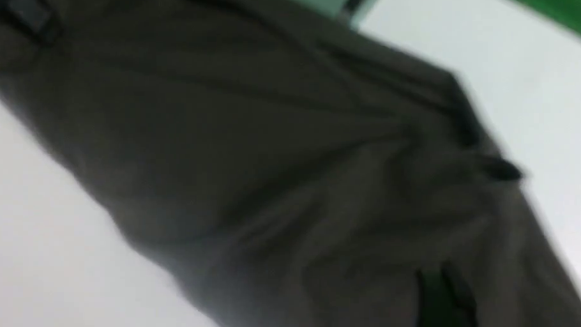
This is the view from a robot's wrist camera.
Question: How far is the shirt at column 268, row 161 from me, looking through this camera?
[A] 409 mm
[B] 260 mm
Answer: [A]

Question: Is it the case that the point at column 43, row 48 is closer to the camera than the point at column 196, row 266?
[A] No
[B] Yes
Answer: [A]

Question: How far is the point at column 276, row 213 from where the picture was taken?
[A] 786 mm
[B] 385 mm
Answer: [B]

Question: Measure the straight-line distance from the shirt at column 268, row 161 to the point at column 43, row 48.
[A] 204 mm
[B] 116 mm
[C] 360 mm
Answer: [A]

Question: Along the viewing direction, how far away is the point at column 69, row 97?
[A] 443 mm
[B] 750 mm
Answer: [A]

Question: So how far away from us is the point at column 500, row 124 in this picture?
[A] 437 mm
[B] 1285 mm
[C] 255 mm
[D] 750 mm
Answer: [A]

